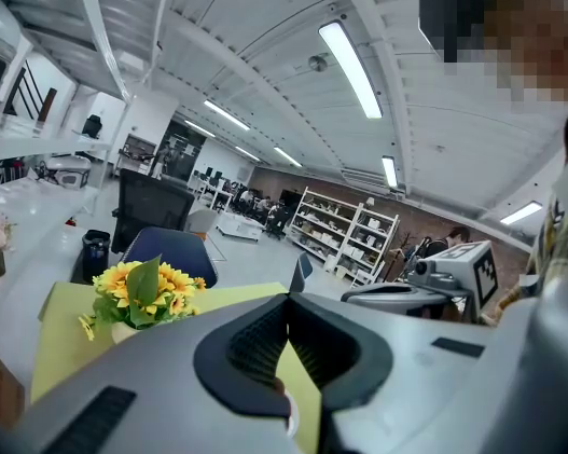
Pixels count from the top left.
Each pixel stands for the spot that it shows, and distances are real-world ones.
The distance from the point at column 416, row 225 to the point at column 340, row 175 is 2.624 m.
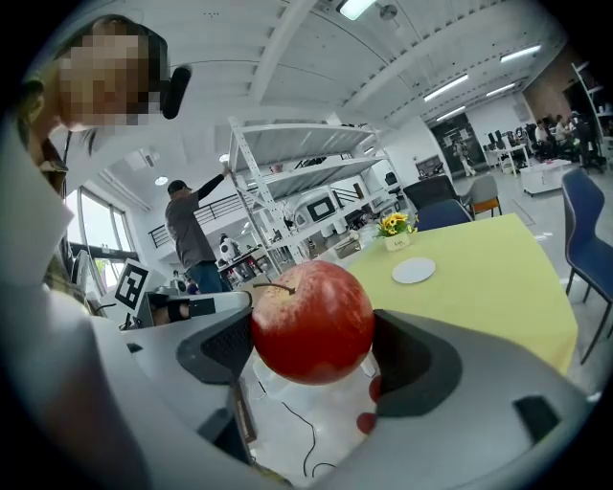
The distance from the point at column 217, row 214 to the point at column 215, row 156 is 2.672 m.
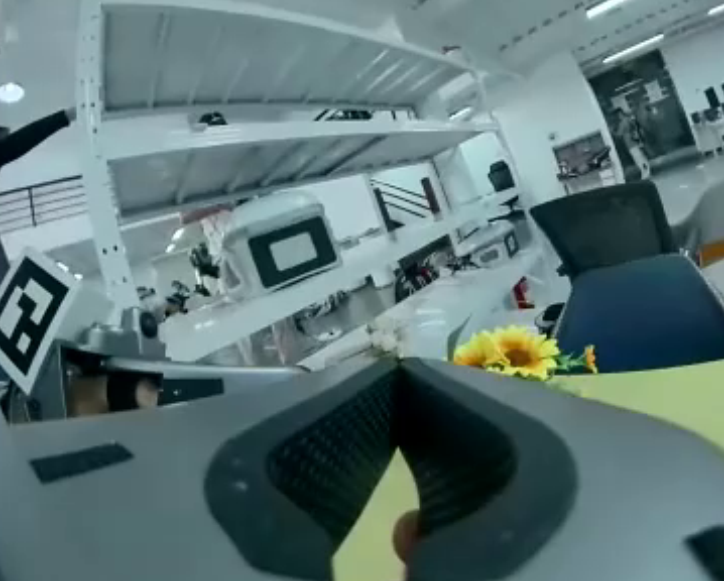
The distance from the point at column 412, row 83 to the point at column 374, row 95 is 0.258 m.
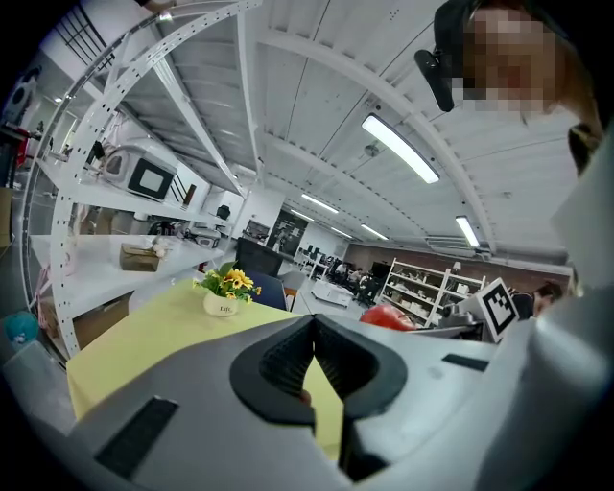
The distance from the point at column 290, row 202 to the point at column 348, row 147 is 3.371 m.
